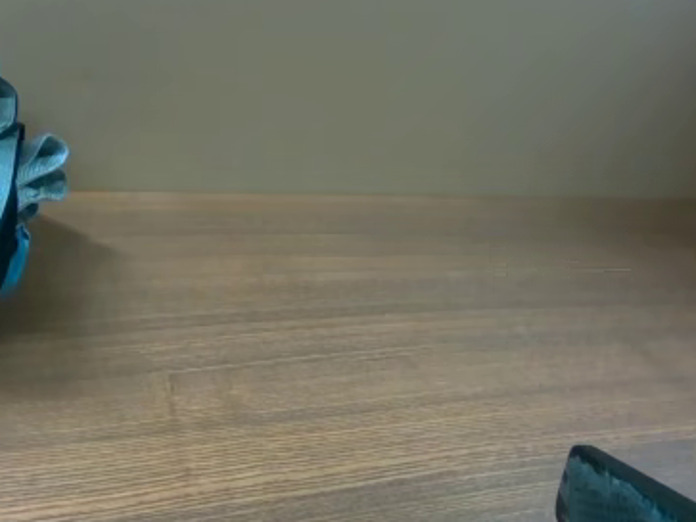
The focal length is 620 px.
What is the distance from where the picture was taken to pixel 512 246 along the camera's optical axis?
2.143ft

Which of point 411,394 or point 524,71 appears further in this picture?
point 524,71

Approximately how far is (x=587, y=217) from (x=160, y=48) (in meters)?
0.522

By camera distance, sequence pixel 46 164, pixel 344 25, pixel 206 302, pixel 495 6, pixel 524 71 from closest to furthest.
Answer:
pixel 46 164, pixel 206 302, pixel 344 25, pixel 495 6, pixel 524 71

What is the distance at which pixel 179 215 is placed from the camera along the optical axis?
56.3 centimetres

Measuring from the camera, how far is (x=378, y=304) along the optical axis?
49.9cm

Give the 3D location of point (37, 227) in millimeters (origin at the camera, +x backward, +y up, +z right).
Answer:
(-492, 28, -260)

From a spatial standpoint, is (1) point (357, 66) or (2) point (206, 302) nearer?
(2) point (206, 302)

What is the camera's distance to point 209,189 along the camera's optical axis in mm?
621

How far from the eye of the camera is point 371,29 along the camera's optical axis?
59.3 cm

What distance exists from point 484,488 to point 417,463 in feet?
0.123

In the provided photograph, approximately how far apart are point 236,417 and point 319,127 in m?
0.357

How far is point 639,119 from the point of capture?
2.593ft

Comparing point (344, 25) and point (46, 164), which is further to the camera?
point (344, 25)

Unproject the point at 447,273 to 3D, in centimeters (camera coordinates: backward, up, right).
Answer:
(-57.2, -1.1, 8.6)

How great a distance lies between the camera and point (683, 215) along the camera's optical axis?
33.41 inches

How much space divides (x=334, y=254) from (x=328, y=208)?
0.097 m

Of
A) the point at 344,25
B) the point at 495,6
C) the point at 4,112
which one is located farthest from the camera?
the point at 495,6

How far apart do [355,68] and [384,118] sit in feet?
0.220

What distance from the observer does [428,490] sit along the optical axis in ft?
1.121

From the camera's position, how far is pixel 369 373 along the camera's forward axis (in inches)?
16.51

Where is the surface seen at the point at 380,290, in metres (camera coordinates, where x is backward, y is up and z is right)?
(-0.518, -0.024, 0.025)

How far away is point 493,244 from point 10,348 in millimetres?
460
